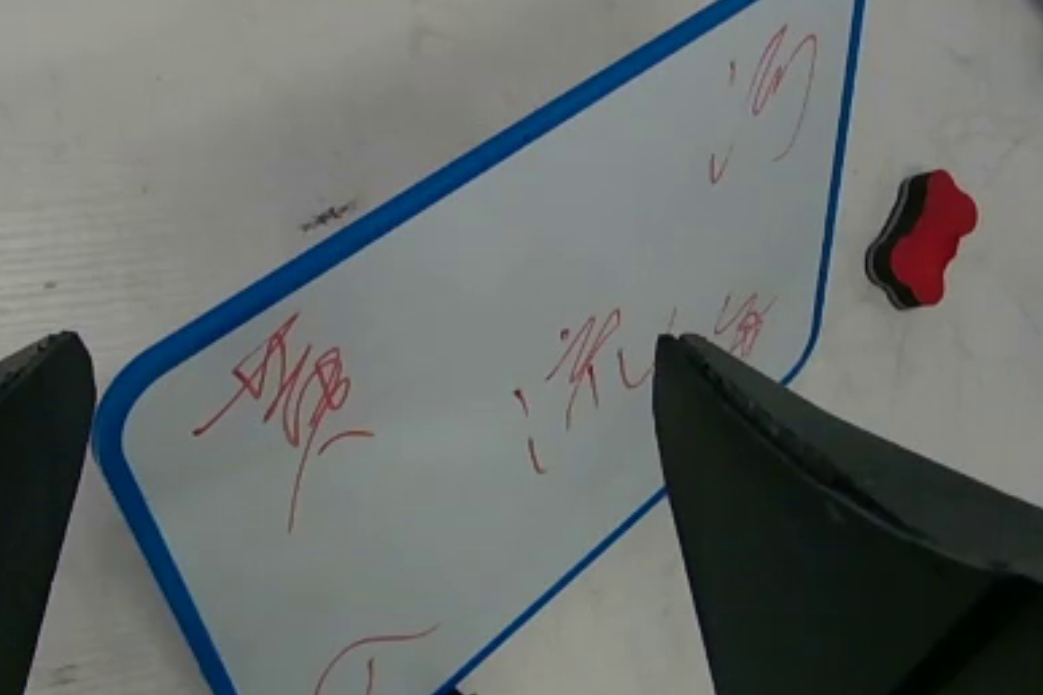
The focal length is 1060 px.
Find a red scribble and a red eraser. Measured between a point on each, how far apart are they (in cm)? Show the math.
Red scribble: pixel (346, 650), depth ≈ 32.5 cm
Red eraser: pixel (933, 214), depth ≈ 53.5 cm
Difference across the image ≈ 31.8 cm
Depth difference = 53.5 − 32.5 = 21.0 cm
Total distance = √(difference across the image² + depth difference²) = √(31.8² + 21.0²) = 38.1 cm
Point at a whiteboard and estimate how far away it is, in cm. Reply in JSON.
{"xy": [370, 461], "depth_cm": 29.4}
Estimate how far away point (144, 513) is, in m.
0.246
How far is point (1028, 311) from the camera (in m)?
0.584
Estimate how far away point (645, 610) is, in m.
0.448
